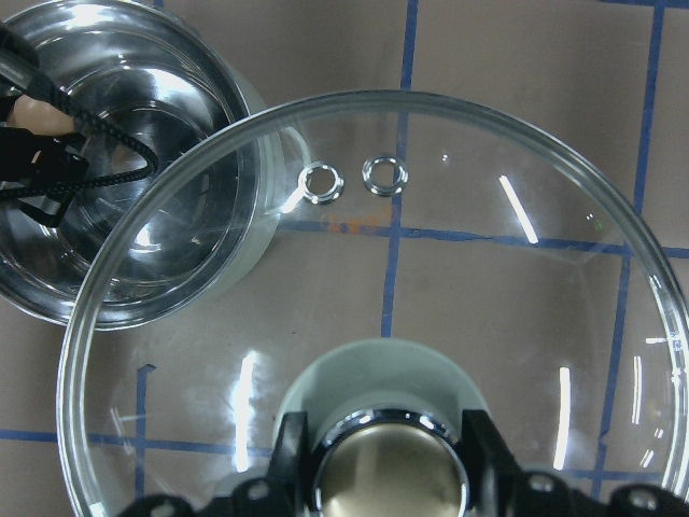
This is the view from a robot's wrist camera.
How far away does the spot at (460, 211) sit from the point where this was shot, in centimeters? 47.9cm
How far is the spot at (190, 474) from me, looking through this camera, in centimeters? 50.6cm
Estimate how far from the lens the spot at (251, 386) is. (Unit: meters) 0.500m
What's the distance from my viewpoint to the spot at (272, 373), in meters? 0.498m
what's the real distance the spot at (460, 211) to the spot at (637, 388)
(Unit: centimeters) 25.4cm
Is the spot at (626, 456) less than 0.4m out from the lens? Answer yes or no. no
